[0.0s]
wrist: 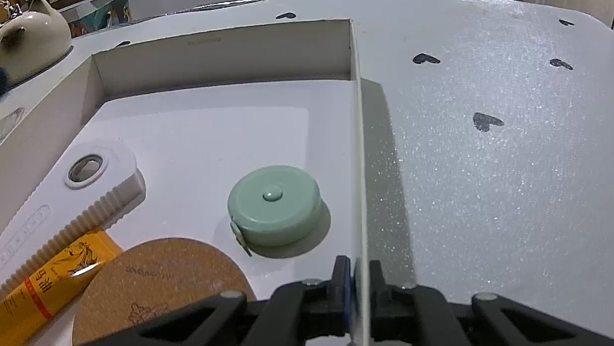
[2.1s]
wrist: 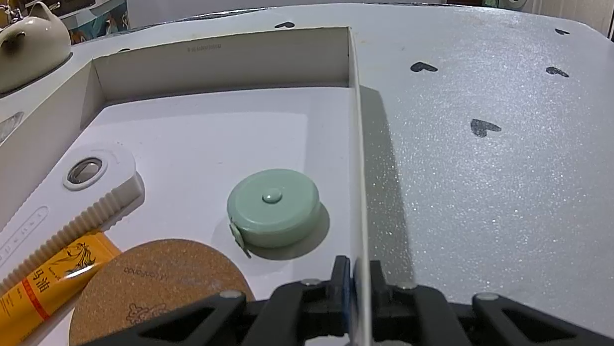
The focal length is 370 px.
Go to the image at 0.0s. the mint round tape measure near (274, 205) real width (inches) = 2.0
